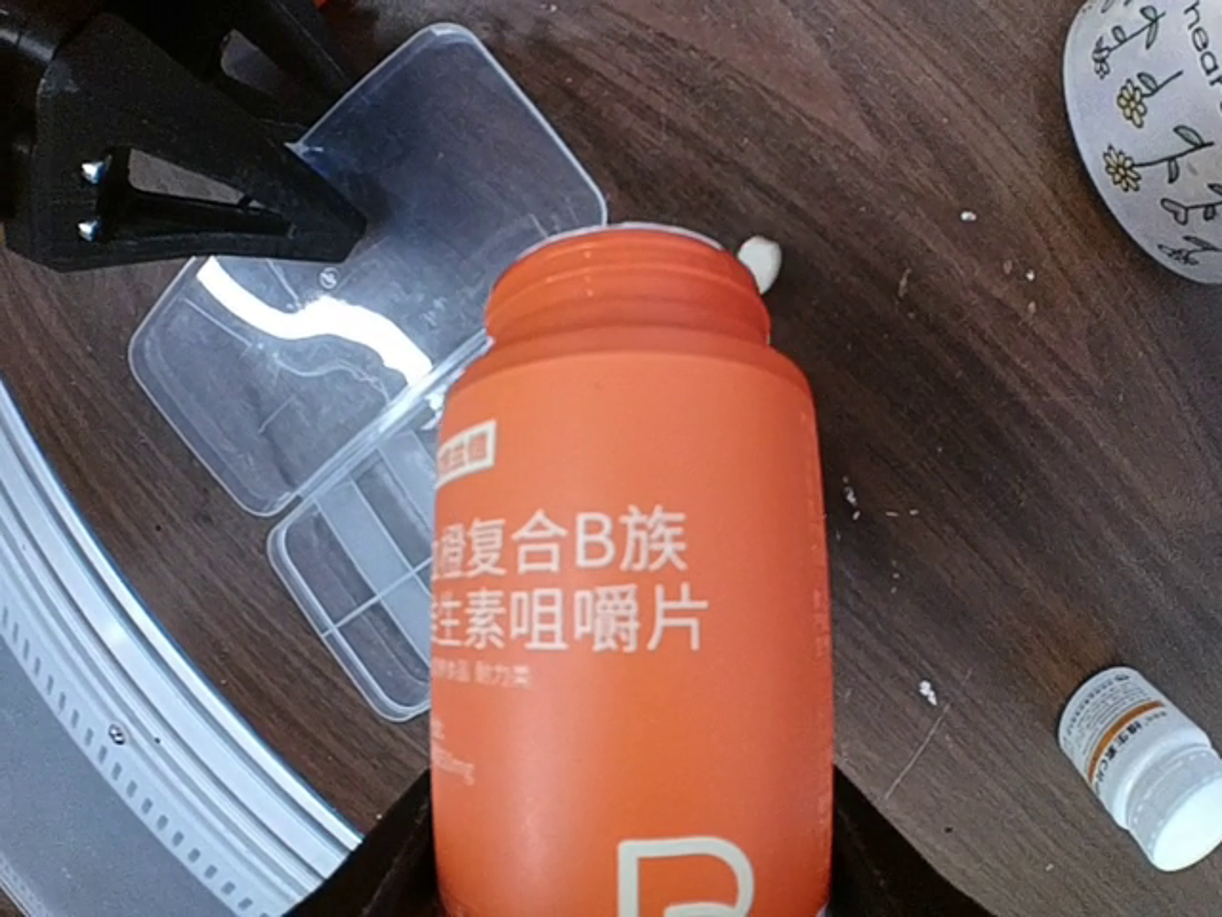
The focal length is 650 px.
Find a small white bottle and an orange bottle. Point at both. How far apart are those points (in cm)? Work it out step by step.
Small white bottle: pixel (1142, 755), depth ≈ 11.1 cm
Orange bottle: pixel (634, 616), depth ≈ 5.9 cm
Offset in the image plane ≈ 14.1 cm
Depth offset = 11.1 − 5.9 = 5.2 cm
Straight-line distance = √(offset in the image plane² + depth offset²) = √(14.1² + 5.2²) = 15.0 cm
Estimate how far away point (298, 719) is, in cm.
19.2
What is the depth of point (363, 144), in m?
0.154
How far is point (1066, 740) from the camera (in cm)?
14.4
